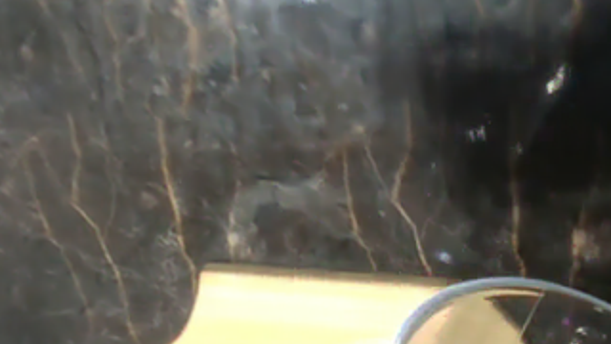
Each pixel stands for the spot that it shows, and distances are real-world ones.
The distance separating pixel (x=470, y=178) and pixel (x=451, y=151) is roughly 14 mm.
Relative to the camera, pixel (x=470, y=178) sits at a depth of 365 mm.
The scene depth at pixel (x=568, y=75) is 344 mm.
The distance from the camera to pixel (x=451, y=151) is 362 mm.
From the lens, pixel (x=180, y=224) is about 393 mm away.
